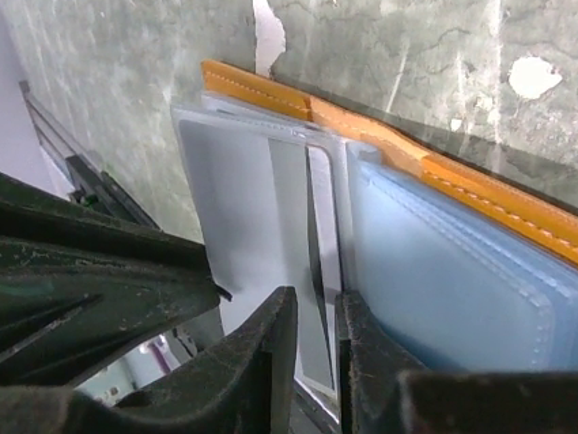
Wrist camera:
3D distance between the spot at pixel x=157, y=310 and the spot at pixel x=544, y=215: 12 cm
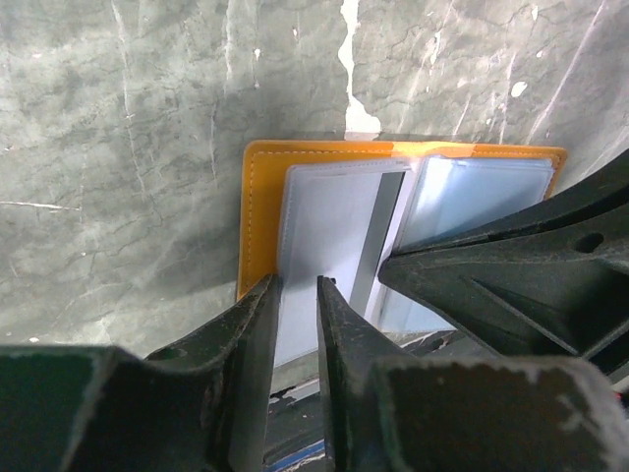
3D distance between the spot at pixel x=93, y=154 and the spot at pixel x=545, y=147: 20 cm
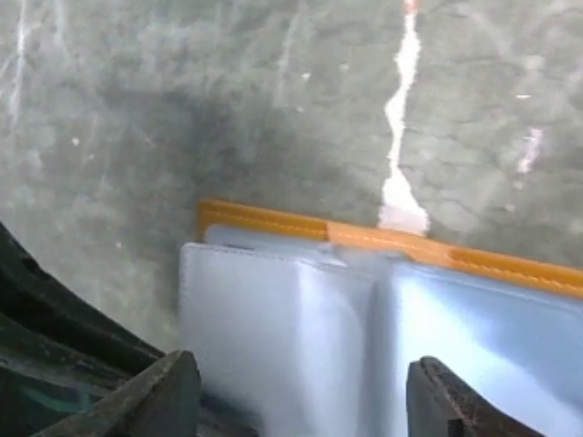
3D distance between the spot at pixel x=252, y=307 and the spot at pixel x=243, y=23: 8 cm
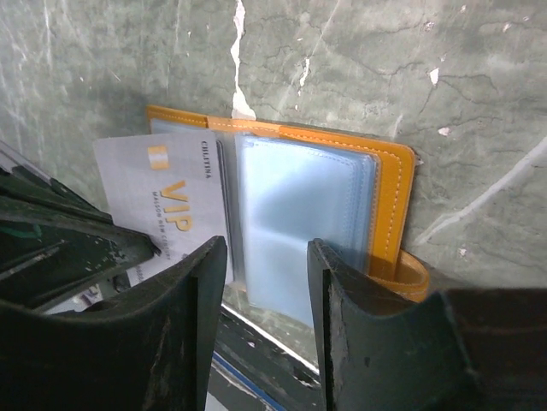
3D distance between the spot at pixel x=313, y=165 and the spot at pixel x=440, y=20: 6 cm
